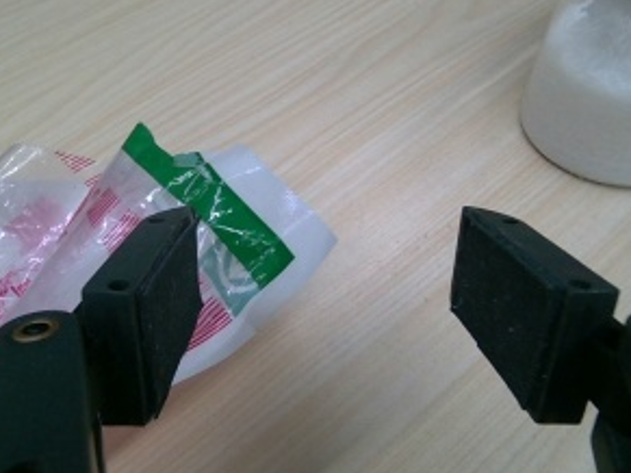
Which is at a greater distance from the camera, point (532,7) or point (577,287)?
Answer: point (532,7)
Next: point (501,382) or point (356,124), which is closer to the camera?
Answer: point (501,382)
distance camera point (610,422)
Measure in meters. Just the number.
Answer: 0.070
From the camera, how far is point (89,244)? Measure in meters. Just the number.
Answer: 0.125
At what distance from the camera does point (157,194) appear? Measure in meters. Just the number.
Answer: 0.128
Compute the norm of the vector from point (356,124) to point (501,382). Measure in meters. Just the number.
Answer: 0.136
